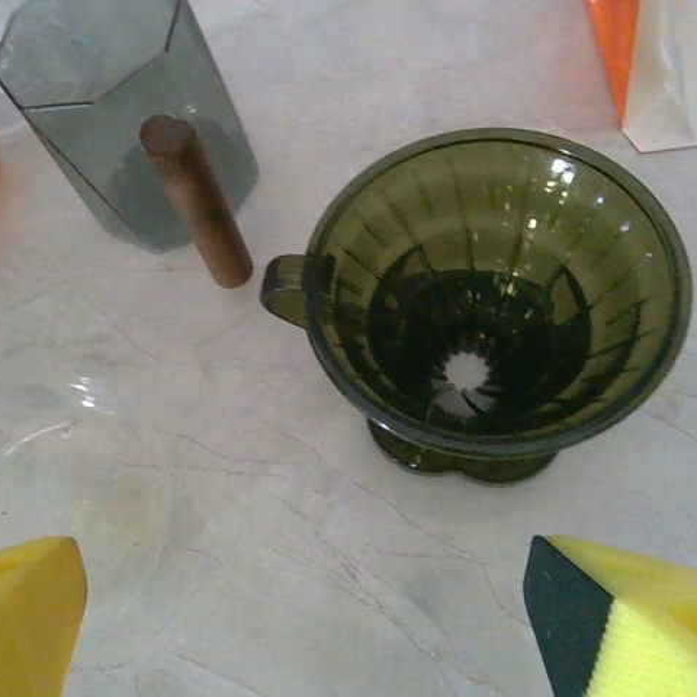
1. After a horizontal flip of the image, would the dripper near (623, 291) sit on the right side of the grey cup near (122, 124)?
No.
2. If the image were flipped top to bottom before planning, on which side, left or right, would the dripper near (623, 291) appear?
Right.
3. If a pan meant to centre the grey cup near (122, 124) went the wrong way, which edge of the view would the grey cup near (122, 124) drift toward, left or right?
Left.
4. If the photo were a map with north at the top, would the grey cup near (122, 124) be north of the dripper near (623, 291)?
Yes.
